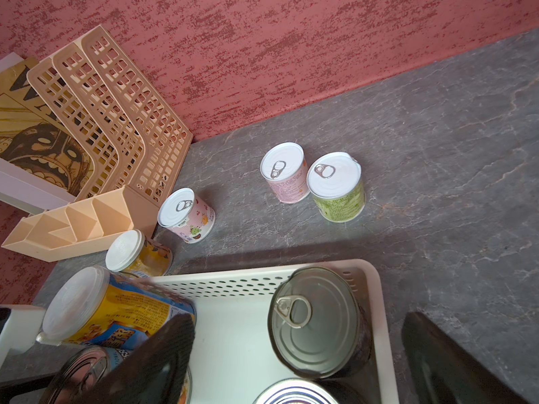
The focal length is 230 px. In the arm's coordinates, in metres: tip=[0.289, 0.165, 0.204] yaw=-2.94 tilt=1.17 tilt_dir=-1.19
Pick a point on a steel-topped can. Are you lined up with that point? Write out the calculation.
Steel-topped can: at (317, 324)
Spot straight below the gripper: (342, 353)
Gap right in the image ≈ -0.017 m
Gap up in the image ≈ 0.018 m
Image right, in the arm's axes = (cos(yaw), sin(yaw)) = (cos(-2.94), sin(-2.94)) = (-0.980, -0.200)
Image up, in the arm's axes = (-sin(yaw), cos(yaw)) = (0.200, -0.980)
Move = gap right × image right + gap up × image up = -0.017 × (-0.980, -0.200) + 0.018 × (0.200, -0.980) = (0.020, -0.014) m
Target = tip + move = (0.289, 0.165) + (0.020, -0.014) = (0.309, 0.151) m
Distance to move = √(0.020² + (-0.014)²) = 0.024 m
Lined up (within 0.02 m)? 0.024 ≥ 0.02, so no
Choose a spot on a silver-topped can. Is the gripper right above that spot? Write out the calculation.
Silver-topped can: at (335, 182)
Spot straight below the gripper: (342, 353)
Gap right in the image ≈ 0.004 m
Gap up in the image ≈ 0.185 m
Image right, in the arm's axes = (cos(yaw), sin(yaw)) = (cos(-2.94), sin(-2.94)) = (-0.980, -0.200)
Image up, in the arm's axes = (-sin(yaw), cos(yaw)) = (0.200, -0.980)
Move = gap right × image right + gap up × image up = 0.004 × (-0.980, -0.200) + 0.185 × (0.200, -0.980) = (0.033, -0.182) m
Target = tip + move = (0.289, 0.165) + (0.033, -0.182) = (0.322, -0.017) m
Distance to move = √(0.033² + (-0.182)²) = 0.185 m
Lined up (within 0.02 m)? 0.185 ≥ 0.02, so no
